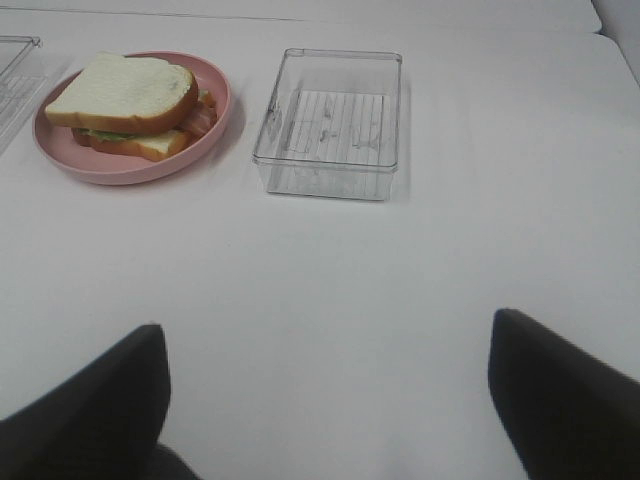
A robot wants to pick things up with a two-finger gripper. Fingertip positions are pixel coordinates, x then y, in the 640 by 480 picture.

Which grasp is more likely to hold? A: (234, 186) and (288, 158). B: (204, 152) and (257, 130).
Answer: A

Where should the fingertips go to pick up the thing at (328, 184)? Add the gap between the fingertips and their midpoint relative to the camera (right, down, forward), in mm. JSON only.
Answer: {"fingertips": [[245, 142], [289, 147]], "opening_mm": 45, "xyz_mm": [-52, -77, 501]}

